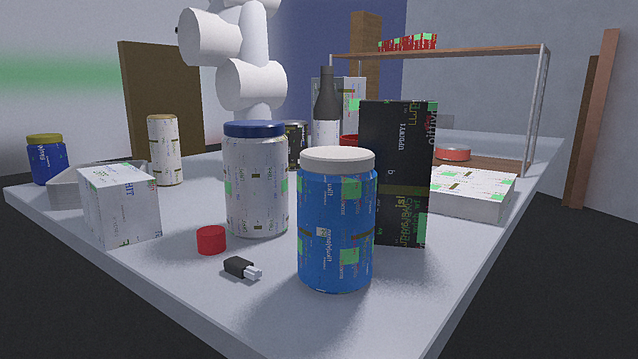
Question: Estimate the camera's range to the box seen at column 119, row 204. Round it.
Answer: 42 centimeters

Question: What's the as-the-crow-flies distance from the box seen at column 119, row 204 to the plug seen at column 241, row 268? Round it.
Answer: 18 centimeters

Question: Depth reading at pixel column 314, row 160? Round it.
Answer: 31 centimeters

